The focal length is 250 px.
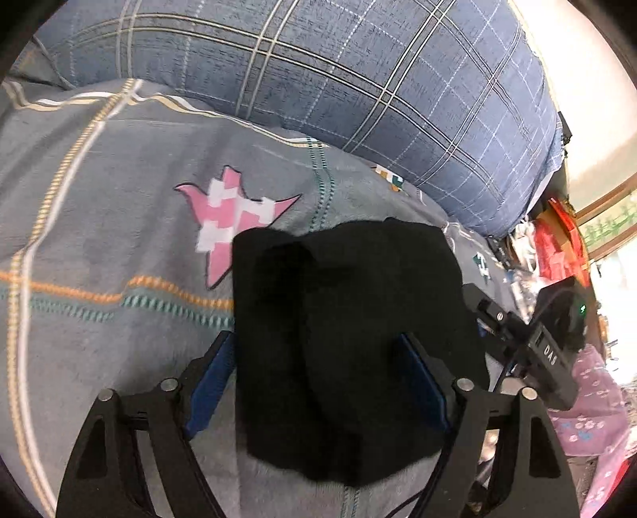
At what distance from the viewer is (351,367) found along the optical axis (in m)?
0.111

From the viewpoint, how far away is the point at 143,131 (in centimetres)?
13.6

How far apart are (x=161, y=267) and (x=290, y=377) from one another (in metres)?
0.086

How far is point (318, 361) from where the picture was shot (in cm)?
11.0

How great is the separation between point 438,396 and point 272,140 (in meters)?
0.246

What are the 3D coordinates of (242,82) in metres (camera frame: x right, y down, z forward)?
(-0.077, -0.193, 0.193)

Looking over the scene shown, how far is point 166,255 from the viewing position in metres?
0.114

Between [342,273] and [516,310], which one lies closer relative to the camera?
[342,273]

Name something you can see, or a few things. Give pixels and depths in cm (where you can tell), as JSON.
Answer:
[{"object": "grey patterned bedsheet", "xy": [99, 223]}, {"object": "blue plaid pillow", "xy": [358, 72], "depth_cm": 20.5}]

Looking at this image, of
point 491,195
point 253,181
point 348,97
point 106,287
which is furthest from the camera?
point 491,195

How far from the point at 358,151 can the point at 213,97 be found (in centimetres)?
20.1

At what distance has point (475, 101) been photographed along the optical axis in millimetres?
249

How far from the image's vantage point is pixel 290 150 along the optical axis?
0.226m

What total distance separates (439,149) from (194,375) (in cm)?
40.0

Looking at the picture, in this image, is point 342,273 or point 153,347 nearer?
point 153,347

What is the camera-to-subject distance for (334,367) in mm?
110

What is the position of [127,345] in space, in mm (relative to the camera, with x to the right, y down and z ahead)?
(-89, 36, 86)

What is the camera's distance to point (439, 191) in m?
0.395
